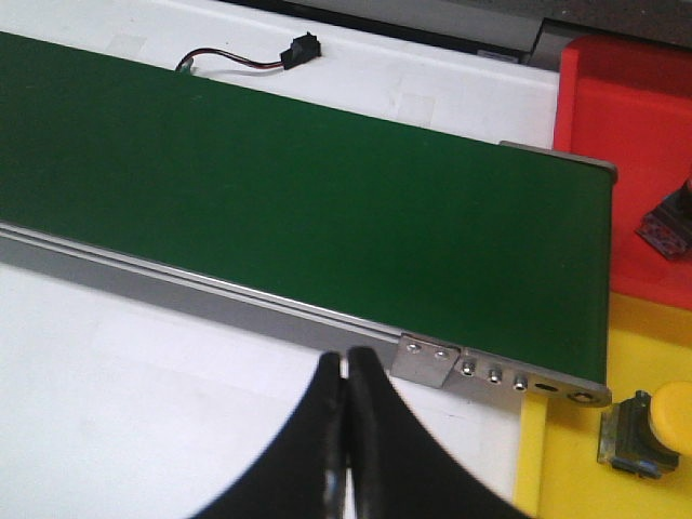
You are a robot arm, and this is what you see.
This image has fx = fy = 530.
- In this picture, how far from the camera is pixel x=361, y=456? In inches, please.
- The camera is 3.2 inches from pixel x=361, y=456.
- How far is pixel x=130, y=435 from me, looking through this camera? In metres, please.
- It's roughly 0.327 metres from the lens.
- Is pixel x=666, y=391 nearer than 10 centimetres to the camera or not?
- No
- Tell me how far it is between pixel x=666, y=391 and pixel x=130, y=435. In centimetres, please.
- Best guess: 30.1 centimetres.
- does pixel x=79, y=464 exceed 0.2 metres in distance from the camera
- Yes
